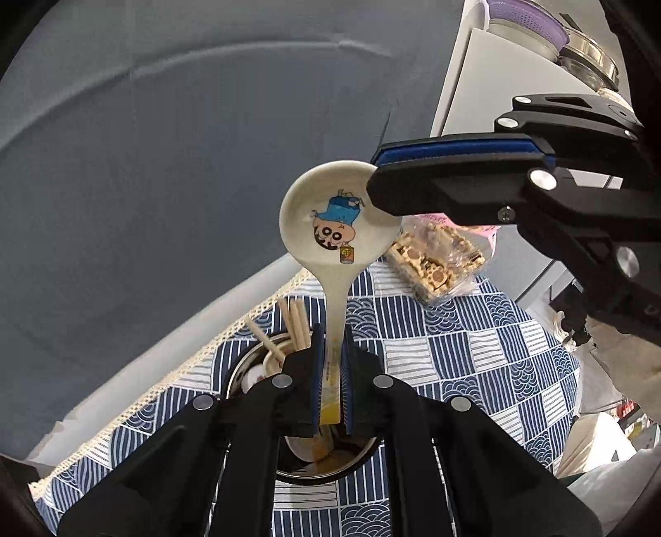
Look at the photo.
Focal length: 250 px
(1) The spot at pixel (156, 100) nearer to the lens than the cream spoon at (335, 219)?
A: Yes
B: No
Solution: B
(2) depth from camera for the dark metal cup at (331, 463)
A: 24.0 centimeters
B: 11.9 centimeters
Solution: B
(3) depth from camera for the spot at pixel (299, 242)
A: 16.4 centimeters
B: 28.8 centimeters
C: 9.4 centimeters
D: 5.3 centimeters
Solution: C
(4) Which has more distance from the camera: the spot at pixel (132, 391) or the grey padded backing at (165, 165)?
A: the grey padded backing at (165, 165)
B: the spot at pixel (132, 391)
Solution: B
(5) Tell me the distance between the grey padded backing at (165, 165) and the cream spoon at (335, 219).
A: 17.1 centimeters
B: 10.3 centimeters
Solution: A
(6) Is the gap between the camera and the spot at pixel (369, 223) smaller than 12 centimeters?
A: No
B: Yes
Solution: B
